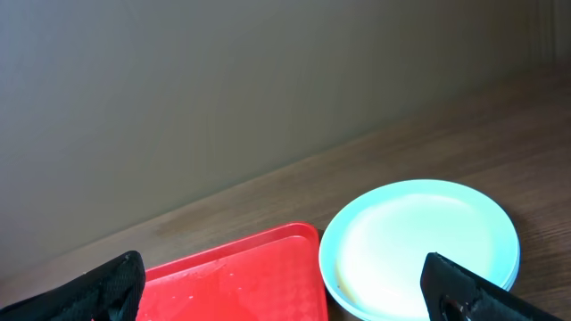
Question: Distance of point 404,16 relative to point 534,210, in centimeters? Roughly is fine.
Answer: 40cm

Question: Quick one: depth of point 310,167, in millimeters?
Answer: 578mm

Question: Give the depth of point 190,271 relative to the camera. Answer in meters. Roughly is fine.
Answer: 0.43m

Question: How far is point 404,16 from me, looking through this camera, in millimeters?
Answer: 533mm

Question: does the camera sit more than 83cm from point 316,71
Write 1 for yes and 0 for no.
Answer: 0

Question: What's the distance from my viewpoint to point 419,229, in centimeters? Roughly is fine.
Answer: 32cm

